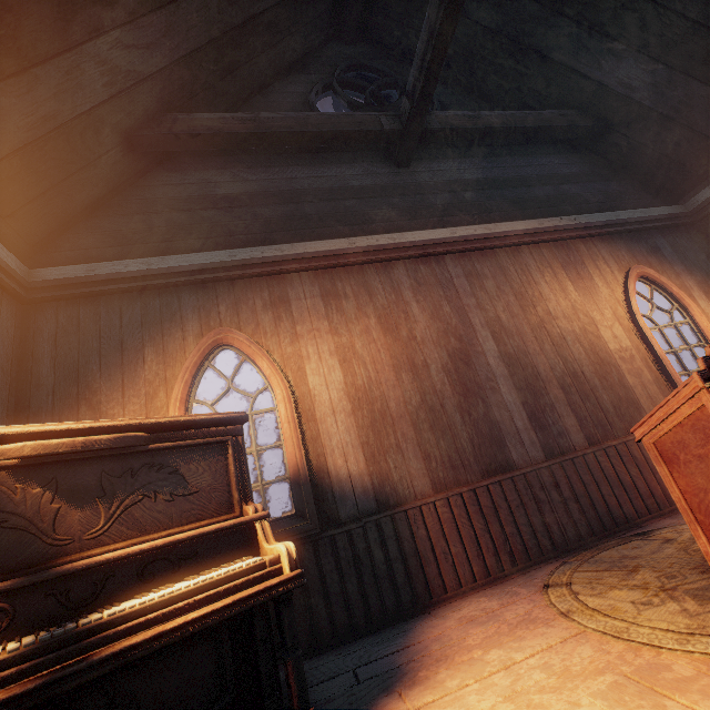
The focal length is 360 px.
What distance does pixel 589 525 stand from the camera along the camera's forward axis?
3.71 metres

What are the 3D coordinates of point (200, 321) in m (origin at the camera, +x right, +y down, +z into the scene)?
(-1.73, -0.38, 3.96)

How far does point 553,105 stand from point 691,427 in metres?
6.38

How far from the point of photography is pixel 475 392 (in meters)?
4.16

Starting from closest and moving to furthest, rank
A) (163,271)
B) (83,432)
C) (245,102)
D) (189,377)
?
(83,432), (189,377), (163,271), (245,102)

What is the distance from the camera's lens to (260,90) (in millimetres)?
5699

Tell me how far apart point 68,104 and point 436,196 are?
4.51 meters

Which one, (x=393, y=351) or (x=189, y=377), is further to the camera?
(x=393, y=351)

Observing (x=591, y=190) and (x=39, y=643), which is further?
(x=591, y=190)

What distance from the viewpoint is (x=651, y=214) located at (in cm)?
591

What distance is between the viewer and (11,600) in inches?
58.5

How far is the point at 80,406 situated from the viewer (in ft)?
11.2

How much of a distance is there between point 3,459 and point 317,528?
7.57 ft

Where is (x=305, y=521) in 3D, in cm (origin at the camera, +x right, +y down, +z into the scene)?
(-45, 153, 326)

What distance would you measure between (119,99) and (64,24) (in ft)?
2.46

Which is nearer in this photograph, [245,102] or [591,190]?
[245,102]

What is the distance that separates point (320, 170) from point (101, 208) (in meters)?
2.90

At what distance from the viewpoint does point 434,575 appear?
3.29m

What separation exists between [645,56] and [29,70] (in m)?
7.65

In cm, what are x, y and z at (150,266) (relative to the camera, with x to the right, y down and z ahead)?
(-232, -100, 402)

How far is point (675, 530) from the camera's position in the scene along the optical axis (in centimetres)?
327

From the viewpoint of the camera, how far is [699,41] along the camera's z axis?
191 inches

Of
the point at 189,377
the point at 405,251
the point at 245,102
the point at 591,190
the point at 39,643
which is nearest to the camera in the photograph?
the point at 39,643
